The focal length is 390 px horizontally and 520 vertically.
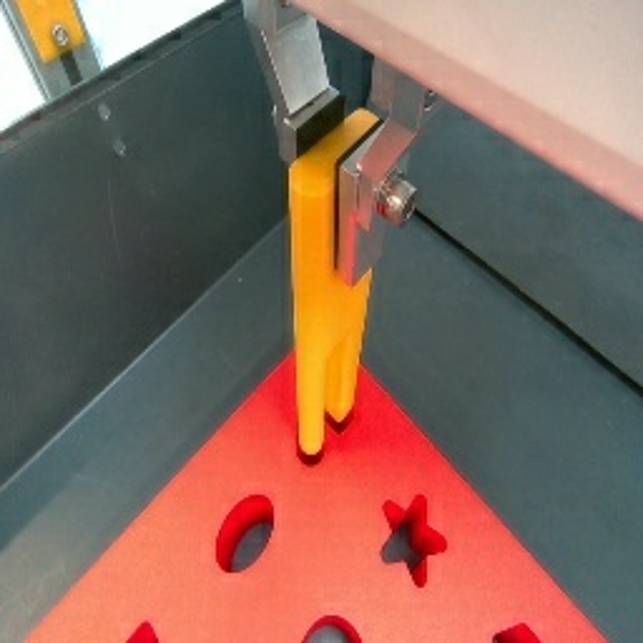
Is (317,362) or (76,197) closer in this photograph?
(317,362)

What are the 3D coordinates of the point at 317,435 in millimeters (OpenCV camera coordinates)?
(2, 47, 216)

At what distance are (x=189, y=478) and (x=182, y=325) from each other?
0.13 meters

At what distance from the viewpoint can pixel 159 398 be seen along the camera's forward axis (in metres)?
0.31

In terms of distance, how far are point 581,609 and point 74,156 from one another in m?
0.39

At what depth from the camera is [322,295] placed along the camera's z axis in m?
0.15

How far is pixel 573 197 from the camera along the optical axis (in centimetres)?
32.0

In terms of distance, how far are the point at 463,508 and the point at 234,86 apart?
283mm

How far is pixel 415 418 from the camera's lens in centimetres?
30.5

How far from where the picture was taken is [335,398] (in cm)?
22.1

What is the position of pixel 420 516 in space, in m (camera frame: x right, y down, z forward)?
(0.064, 0.088, 0.235)

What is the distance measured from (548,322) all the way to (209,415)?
0.30 m

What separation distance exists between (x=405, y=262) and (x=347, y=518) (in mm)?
207

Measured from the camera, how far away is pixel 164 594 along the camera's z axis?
207mm

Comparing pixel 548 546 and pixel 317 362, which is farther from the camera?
pixel 548 546

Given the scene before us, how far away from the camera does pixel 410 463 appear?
239 millimetres

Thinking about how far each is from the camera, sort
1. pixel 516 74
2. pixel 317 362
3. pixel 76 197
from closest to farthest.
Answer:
pixel 516 74 → pixel 317 362 → pixel 76 197

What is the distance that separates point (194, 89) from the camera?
292 millimetres

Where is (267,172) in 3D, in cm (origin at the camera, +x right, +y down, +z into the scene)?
(-4.3, -10.4, 36.4)

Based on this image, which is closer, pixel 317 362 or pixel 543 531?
pixel 317 362

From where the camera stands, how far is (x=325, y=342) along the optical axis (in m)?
0.17

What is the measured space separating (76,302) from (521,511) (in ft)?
1.10

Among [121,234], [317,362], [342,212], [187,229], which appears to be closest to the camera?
[342,212]
